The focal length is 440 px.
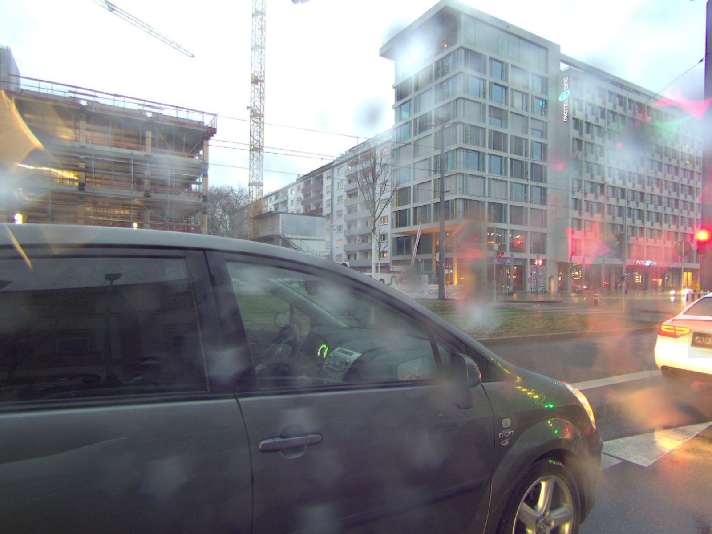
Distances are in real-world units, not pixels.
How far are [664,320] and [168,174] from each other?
1642 inches

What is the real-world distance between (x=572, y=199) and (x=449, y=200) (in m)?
21.6

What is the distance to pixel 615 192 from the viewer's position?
71.0 m

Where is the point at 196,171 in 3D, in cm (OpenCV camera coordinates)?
(-1734, -984, 4684)

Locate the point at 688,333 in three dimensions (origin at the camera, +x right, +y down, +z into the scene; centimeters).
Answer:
(411, 79, 557)

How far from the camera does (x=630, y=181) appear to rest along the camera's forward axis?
240 feet

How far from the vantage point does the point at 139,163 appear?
131 ft

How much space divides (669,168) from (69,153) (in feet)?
301

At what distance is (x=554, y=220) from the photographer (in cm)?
6537

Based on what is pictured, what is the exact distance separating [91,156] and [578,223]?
6300cm

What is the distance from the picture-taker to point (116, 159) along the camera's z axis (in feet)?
136

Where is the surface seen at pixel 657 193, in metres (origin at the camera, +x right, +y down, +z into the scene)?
(52.00, -12.19, 77.79)

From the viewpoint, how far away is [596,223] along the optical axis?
6919 cm

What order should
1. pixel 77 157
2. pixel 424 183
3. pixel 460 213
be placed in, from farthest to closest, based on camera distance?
pixel 424 183
pixel 460 213
pixel 77 157

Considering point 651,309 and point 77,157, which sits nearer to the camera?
point 651,309

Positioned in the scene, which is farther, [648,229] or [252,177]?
[648,229]

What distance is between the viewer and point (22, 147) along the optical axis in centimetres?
3769

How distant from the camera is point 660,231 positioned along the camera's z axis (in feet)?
258

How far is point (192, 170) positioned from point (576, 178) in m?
53.9

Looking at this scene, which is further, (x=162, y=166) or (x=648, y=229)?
(x=648, y=229)

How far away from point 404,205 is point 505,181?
14132 millimetres

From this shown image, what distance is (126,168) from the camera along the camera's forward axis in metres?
45.1

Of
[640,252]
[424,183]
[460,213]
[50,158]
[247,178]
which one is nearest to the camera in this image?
[50,158]
